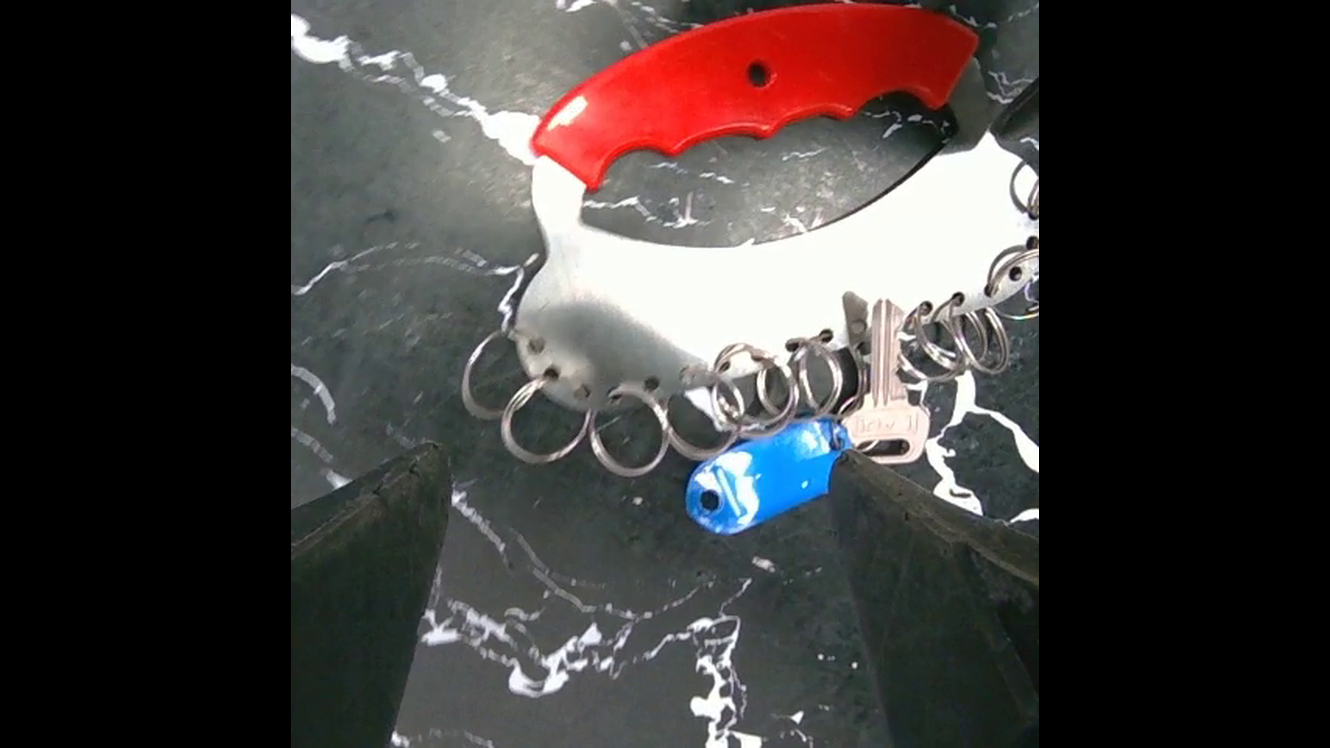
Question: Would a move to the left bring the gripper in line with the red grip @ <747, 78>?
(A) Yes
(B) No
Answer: B

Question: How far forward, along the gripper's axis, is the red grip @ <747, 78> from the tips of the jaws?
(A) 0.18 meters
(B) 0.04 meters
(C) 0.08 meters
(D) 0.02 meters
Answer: C

